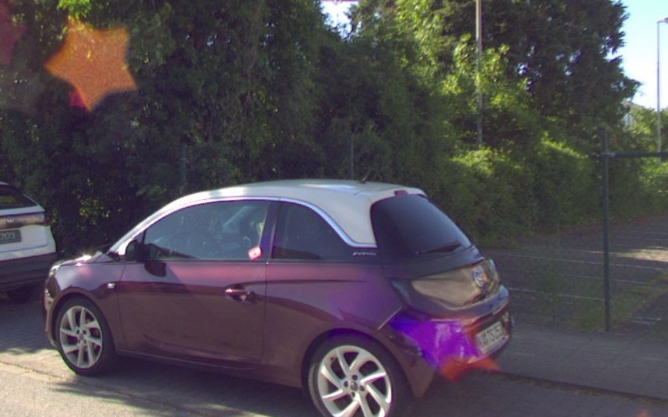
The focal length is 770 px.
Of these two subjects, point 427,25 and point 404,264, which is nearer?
point 404,264

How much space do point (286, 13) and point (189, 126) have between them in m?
3.25

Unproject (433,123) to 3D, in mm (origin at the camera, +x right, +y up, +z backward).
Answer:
(1960, 1713, -16551)

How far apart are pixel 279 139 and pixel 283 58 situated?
4.73 ft

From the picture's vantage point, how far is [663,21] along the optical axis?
46.6 metres

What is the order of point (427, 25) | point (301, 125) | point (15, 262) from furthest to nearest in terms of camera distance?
point (427, 25) > point (301, 125) > point (15, 262)

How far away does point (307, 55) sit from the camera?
526 inches

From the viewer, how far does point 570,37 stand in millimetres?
30203

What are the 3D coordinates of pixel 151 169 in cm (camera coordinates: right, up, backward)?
(-268, 55, -1113)

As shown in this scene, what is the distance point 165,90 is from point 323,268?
6.52 m

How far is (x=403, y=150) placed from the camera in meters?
15.6

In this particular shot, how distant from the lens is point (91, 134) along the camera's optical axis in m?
11.2

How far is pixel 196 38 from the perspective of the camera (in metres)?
11.7

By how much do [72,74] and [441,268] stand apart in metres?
8.48

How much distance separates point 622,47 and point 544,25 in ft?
14.6

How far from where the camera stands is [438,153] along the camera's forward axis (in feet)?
54.3

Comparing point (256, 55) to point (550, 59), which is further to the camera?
point (550, 59)

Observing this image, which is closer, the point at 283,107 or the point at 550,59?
the point at 283,107

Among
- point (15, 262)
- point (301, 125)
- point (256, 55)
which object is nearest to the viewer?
point (15, 262)

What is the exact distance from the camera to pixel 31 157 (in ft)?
37.1

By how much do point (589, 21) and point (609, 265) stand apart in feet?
82.7

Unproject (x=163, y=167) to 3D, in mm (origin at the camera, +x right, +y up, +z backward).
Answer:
(-2484, 582, -11098)

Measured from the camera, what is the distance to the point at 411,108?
1625cm
